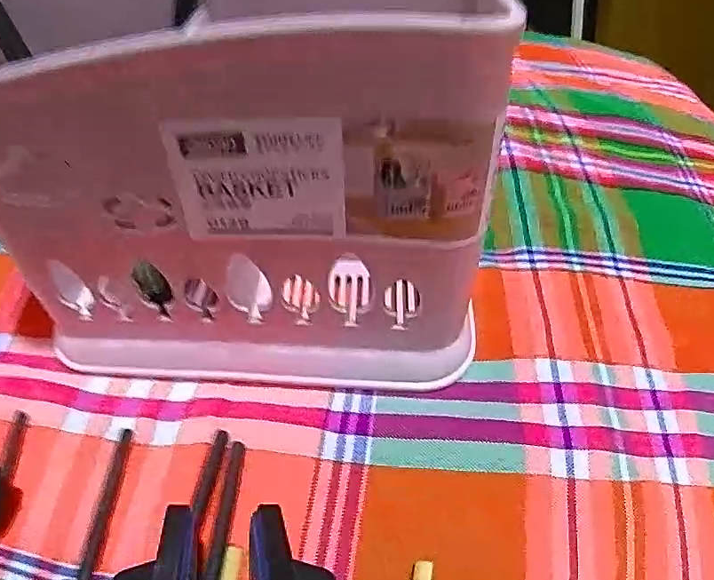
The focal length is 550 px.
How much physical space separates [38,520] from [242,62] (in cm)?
13.6

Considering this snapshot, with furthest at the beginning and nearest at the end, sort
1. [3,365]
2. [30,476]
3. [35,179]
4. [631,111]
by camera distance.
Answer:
[631,111]
[3,365]
[30,476]
[35,179]

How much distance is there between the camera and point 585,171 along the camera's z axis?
9.37 inches

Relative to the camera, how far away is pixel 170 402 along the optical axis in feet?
0.529

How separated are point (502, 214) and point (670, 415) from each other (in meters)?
0.104

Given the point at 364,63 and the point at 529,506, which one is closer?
the point at 364,63

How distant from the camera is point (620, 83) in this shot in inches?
13.73

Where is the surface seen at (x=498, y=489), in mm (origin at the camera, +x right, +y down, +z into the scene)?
(41, 52, 140)

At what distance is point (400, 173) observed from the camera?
0.388 ft

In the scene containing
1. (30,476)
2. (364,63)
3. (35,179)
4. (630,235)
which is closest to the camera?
(364,63)

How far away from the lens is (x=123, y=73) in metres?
0.098

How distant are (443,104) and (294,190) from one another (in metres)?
0.040

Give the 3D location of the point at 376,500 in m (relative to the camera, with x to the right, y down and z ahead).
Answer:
(0.007, 0.055, 0.139)

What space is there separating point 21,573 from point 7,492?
0.095 feet

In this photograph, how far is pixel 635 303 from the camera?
18.8 cm

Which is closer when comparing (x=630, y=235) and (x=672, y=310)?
(x=672, y=310)

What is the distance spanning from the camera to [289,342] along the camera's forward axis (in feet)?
0.537

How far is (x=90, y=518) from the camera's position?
0.131m

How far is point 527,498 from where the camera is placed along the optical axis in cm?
13.8

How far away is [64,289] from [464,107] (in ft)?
0.416

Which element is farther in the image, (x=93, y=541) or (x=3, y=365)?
(x=3, y=365)

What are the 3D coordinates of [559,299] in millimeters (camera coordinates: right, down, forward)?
(74, 1, 190)

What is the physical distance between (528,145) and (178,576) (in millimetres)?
235
